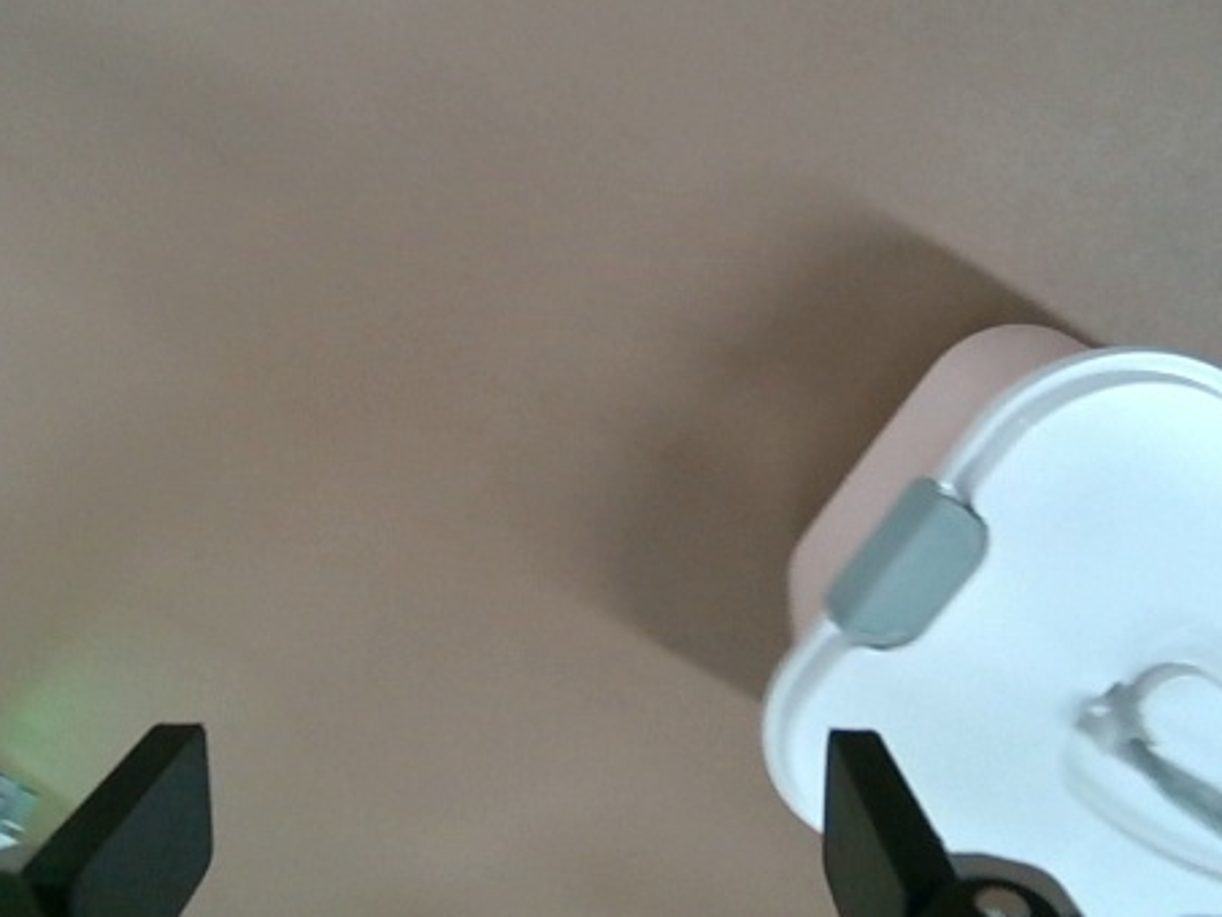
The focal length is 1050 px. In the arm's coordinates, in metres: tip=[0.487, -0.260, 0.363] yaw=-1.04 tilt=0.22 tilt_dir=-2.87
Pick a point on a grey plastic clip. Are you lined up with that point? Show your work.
Grey plastic clip: at (925, 550)
Going straight down, the gripper lands at: (600, 296)
Gap right in the image ≈ 0.121 m
Gap up in the image ≈ -0.061 m
Image right, in the arm's axes = (cos(yaw), sin(yaw)) = (cos(-1.04), sin(-1.04)) = (0.506, -0.862)
Image up, in the arm's axes = (-sin(yaw), cos(yaw)) = (0.862, 0.506)
Move = gap right × image right + gap up × image up = 0.121 × (0.506, -0.862) + (-0.061) × (0.862, 0.506) = (0.009, -0.135) m
Goal = tip + move = (0.487, -0.260) + (0.009, -0.135) = (0.496, -0.395) m
Length of the move = √(0.009² + (-0.135)²) = 0.135 m
Lined up (within 0.02 m)? 0.135 ≥ 0.02, so no
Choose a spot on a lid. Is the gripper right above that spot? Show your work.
Lid: at (1163, 701)
Going straight down, the gripper lands at: (600, 296)
Gap right in the image ≈ 0.220 m
Gap up in the image ≈ -0.129 m
Image right, in the arm's axes = (cos(yaw), sin(yaw)) = (cos(-1.04), sin(-1.04)) = (0.506, -0.862)
Image up, in the arm's axes = (-sin(yaw), cos(yaw)) = (0.862, 0.506)
Move = gap right × image right + gap up × image up = 0.220 × (0.506, -0.862) + (-0.129) × (0.862, 0.506) = (0.000, -0.255) m
Goal = tip + move = (0.487, -0.260) + (0.000, -0.255) = (0.487, -0.515) m
Length of the move = √(0.000² + (-0.255)²) = 0.255 m
Lined up (within 0.02 m)? 0.255 ≥ 0.02, so no
